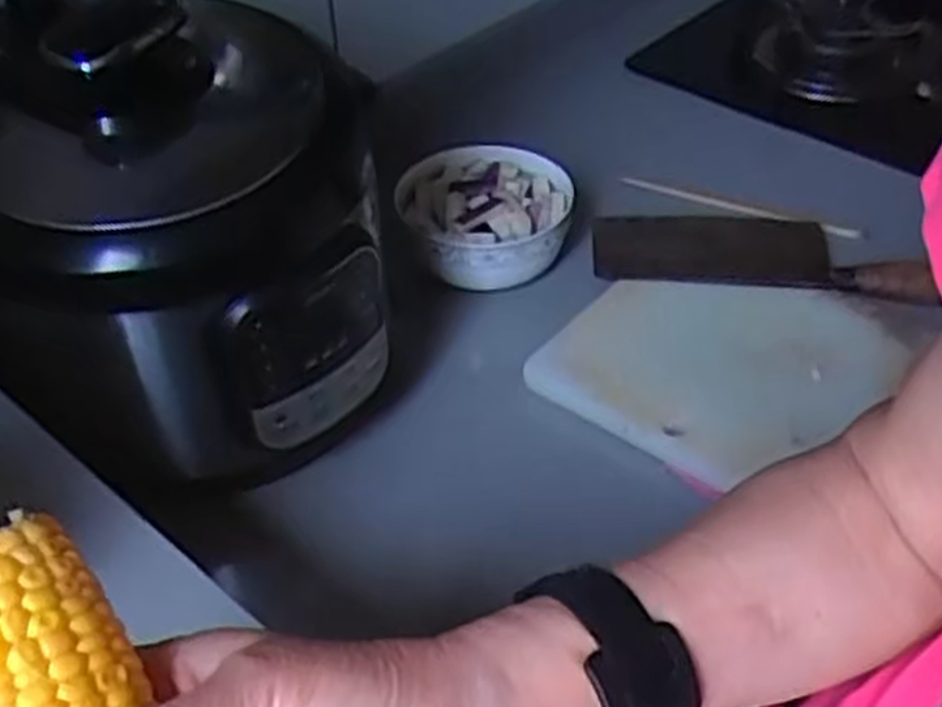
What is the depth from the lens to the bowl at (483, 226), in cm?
87.4
